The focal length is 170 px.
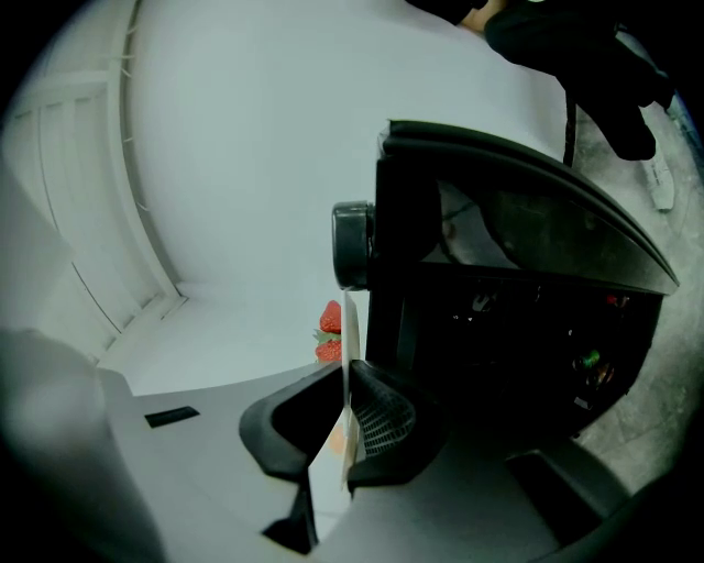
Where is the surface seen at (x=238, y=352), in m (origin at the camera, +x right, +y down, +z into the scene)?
(-0.636, 0.390, 0.773)

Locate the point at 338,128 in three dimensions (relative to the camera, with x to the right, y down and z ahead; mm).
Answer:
(-62, -605, 520)

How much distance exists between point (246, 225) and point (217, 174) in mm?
321

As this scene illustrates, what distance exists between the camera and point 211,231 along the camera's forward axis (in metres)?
0.812

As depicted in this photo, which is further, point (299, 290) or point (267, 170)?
point (299, 290)

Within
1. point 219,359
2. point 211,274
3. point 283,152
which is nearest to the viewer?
point 283,152

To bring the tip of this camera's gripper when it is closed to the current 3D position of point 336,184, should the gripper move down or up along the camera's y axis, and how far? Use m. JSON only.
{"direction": "up", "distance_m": 0.469}

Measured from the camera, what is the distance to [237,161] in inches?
23.25

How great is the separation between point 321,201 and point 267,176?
0.282 metres

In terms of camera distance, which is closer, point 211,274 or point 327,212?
point 327,212

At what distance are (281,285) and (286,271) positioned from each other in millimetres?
116

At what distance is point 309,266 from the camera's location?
0.881 meters

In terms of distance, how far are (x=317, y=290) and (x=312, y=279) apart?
7.2 centimetres

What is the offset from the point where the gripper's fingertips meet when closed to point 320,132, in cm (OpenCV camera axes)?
(-12.6, -65.1, 42.6)

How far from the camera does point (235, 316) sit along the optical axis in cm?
98.8

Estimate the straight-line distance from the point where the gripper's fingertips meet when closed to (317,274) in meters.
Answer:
0.822

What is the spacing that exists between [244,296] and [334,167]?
0.971m

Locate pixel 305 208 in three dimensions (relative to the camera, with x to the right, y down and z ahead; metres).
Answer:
(-0.224, -0.338, 0.719)

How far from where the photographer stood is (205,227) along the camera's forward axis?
0.795 m

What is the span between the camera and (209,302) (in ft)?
3.585

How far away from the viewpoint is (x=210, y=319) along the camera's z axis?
958mm

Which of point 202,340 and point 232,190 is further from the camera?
point 202,340

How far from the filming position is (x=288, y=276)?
92.6cm

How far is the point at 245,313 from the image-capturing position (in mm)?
1001

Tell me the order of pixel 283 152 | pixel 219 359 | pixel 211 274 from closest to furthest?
pixel 283 152
pixel 219 359
pixel 211 274

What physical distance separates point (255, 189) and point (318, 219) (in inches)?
13.59
